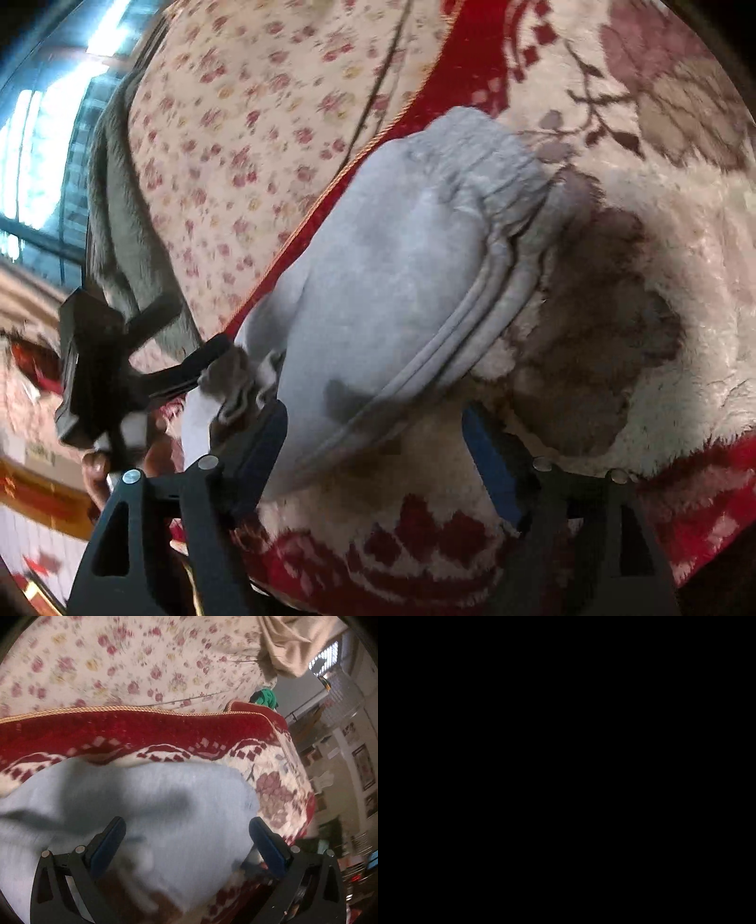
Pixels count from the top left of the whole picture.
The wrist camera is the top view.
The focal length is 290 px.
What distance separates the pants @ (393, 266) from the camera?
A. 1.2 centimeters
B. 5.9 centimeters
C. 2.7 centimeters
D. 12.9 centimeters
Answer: D. 12.9 centimeters
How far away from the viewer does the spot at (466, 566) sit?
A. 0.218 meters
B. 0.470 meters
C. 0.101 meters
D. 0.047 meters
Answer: C. 0.101 meters
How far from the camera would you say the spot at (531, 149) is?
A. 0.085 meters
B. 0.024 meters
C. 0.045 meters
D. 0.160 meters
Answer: D. 0.160 meters
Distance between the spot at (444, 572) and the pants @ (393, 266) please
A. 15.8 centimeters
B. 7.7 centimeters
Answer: A. 15.8 centimeters
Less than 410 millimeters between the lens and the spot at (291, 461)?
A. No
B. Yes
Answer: B. Yes
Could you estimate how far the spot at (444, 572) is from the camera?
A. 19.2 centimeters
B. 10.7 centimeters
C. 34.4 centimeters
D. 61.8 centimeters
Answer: B. 10.7 centimeters
